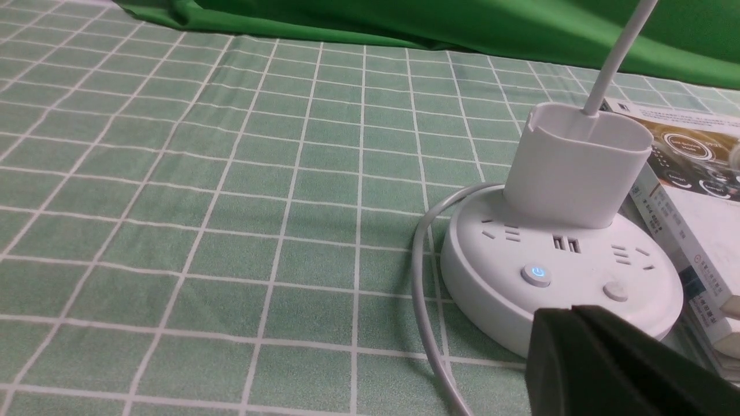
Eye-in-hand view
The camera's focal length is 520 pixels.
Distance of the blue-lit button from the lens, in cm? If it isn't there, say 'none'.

28.1 centimetres.

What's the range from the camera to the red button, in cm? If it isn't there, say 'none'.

none

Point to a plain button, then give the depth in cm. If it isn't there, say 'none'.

(614, 290), 27.8 centimetres

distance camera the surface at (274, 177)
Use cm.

The camera is 38.2 centimetres from the surface at (274, 177).

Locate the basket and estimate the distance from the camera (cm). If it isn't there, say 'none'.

none

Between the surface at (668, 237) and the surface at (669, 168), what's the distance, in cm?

Around 7.0 centimetres, point to point.

